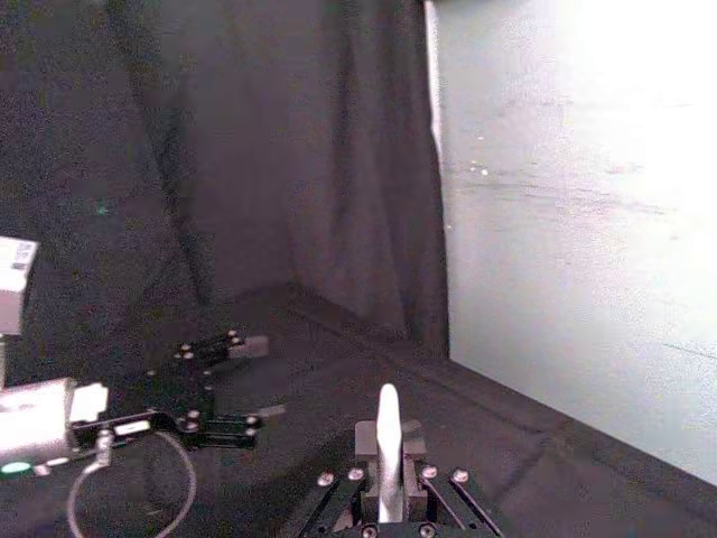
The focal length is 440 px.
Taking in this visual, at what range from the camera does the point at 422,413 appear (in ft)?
1.540

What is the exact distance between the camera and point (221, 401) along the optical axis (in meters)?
0.529

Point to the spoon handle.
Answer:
[389, 430]

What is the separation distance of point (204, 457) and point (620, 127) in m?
0.658

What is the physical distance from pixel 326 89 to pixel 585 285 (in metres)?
0.543

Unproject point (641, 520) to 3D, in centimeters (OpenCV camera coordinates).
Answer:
(21.2, 18.8, 32.7)

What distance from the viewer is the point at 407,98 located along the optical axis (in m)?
0.789

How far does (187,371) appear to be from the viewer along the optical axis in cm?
36.1

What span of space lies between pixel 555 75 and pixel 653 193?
21.9cm

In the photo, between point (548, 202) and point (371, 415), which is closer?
point (371, 415)

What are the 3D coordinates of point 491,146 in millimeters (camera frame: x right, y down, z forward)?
(230, -213, 761)

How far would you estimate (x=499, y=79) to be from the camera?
71.1cm

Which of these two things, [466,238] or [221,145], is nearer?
[221,145]

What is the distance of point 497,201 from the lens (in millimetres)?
784

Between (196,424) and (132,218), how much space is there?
491 mm

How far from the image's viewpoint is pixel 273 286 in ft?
2.845

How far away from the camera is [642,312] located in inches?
25.41

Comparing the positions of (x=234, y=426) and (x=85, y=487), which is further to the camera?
(x=85, y=487)
